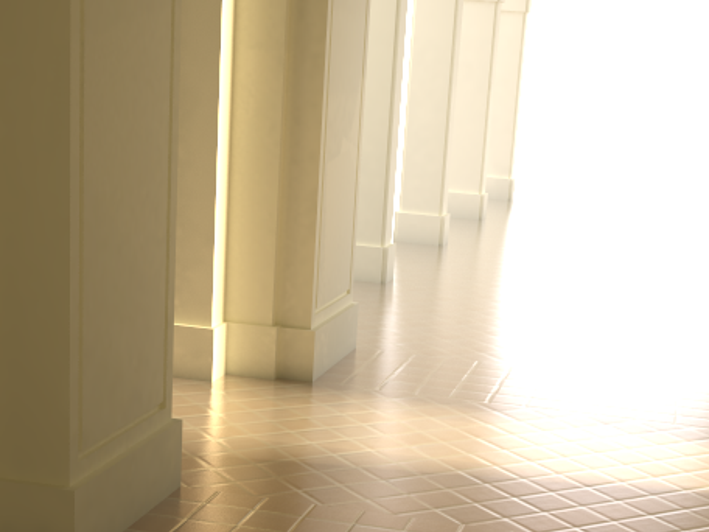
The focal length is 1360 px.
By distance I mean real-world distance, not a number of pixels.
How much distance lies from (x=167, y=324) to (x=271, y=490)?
121 cm

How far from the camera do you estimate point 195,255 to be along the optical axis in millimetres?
10851

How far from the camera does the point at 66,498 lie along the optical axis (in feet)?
22.1

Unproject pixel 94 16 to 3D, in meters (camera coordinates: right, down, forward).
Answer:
(-1.22, -1.15, 6.70)

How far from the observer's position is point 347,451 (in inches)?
362

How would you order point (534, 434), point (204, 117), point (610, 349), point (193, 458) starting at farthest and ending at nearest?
point (610, 349) > point (204, 117) > point (534, 434) > point (193, 458)

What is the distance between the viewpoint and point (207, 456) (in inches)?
350

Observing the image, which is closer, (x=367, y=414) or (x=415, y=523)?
(x=415, y=523)

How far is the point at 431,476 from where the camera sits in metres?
8.73

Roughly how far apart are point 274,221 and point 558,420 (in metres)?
2.74

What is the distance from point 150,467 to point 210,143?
363cm

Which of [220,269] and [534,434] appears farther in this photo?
[220,269]

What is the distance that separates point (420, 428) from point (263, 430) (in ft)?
3.83

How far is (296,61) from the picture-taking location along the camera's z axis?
35.6 ft

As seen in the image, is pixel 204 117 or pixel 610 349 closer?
pixel 204 117

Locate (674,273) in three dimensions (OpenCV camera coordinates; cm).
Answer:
(442, 10, 1885)

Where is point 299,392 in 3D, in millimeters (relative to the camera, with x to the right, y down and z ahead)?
(-435, 1003, 10742)

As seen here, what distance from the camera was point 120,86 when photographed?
706 cm

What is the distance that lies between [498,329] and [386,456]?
197 inches

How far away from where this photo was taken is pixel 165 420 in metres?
8.04

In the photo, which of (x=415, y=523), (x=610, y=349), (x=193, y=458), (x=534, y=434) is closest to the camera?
(x=415, y=523)

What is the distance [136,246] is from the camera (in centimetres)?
741

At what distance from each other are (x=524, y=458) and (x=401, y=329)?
14.5 feet
